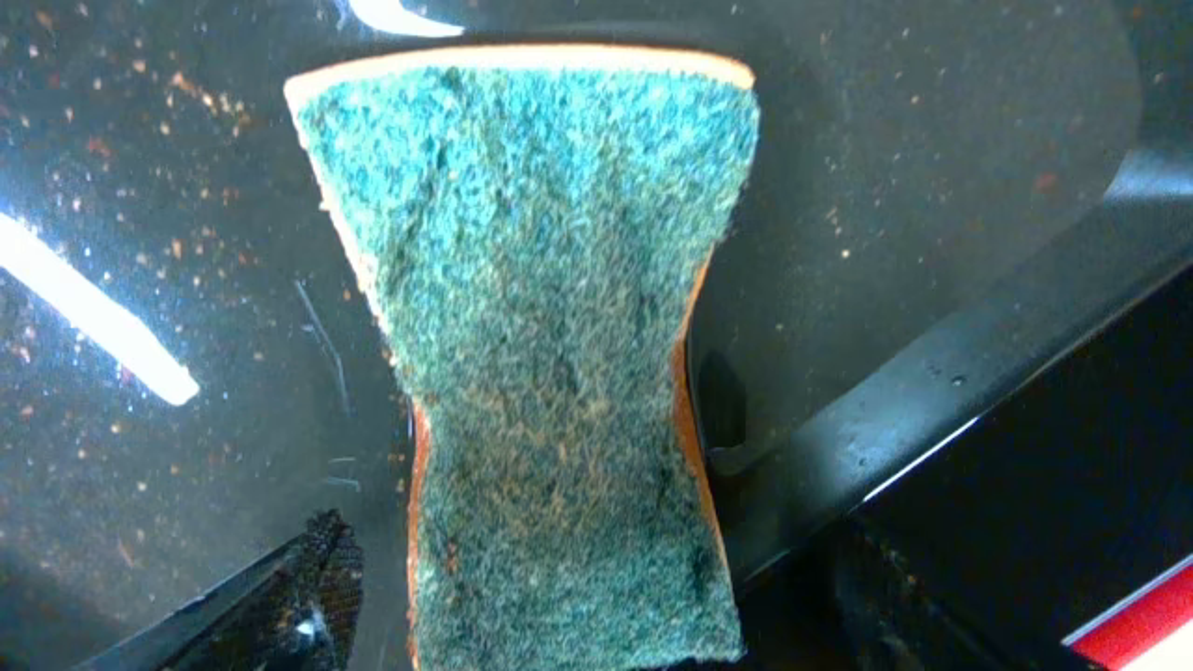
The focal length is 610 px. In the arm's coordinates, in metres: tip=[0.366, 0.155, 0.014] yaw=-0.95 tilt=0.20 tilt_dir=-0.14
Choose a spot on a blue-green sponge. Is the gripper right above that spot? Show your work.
Blue-green sponge: at (552, 472)
Spot straight below the gripper: (591, 551)
Offset right in the picture ≈ -0.005 m
Offset up in the picture ≈ 0.013 m
Picture right, in the arm's axes = (cos(yaw), sin(yaw)) = (cos(-0.95), sin(-0.95)) = (0.582, -0.813)
Picture up, in the arm's axes = (-sin(yaw), cos(yaw)) = (0.813, 0.582)
Move = offset right * picture right + offset up * picture up = -0.005 * (0.582, -0.813) + 0.013 * (0.813, 0.582) = (0.008, 0.012) m
Goal = tip + move = (0.366, 0.155) + (0.008, 0.012) = (0.374, 0.167) m
Distance to move = sqrt(0.008^2 + 0.012^2) = 0.014 m
Lined up (within 0.02 m)? 0.014 < 0.02, so yes
